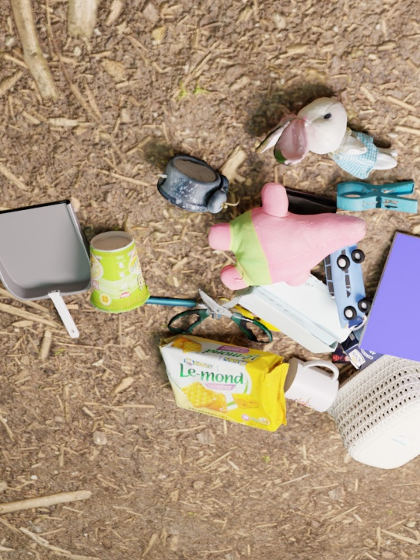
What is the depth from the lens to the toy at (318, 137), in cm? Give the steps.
Edge pixels: (263, 139), (397, 164)
True size across the line of sight ≈ 19.2 cm
Size in the image = √((397 − 263)² + (164 − 139)²) = 136 px
Focal length ≈ 710 px
Depth = focal length × true size ÷ size in the image = 710 × 19.2 ÷ 136 = 100.2 cm
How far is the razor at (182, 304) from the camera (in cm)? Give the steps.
Edge pixels: (148, 298), (211, 313)
True size across the line of sight ≈ 11.4 cm
Size in the image = √((211 − 148)² + (313 − 298)²) = 65 px
Depth = focal length × true size ÷ size in the image = 710 × 11.4 ÷ 65 = 124.5 cm
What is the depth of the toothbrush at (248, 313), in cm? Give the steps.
Edge pixels: (218, 298), (280, 331)
True size across the line of sight ≈ 12.5 cm
Size in the image = √((280 − 218)² + (331 − 298)²) = 70 px
Depth = focal length × true size ÷ size in the image = 710 × 12.5 ÷ 70 = 126.8 cm
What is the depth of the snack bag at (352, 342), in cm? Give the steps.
Edge pixels: (367, 298), (334, 363)
True size across the line of sight ≈ 13.1 cm
Size in the image = √((367 − 334)² + (363 − 298)²) = 73 px
Depth = focal length × true size ÷ size in the image = 710 × 13.1 ÷ 73 = 127.4 cm
